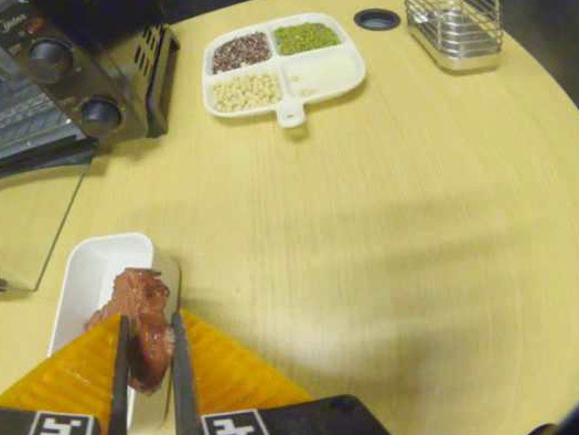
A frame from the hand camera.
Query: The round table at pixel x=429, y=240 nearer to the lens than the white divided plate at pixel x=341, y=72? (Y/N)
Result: Y
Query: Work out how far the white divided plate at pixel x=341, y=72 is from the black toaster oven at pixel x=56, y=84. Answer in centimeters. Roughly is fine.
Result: The segment joining the white divided plate at pixel x=341, y=72 and the black toaster oven at pixel x=56, y=84 has a length of 25 cm.
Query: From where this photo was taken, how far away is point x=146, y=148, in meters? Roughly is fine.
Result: Measured from the camera, point x=146, y=148 is 0.32 m away.
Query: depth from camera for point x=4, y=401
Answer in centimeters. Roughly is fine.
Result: Relative to the camera, point x=4, y=401 sits at a depth of 6 cm.
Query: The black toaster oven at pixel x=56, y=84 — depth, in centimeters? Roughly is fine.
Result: The distance between the lens and the black toaster oven at pixel x=56, y=84 is 22 cm.
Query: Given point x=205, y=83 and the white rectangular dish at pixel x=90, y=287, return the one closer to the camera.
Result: Depth-wise, of point x=205, y=83 and the white rectangular dish at pixel x=90, y=287, the nearer is the white rectangular dish at pixel x=90, y=287.
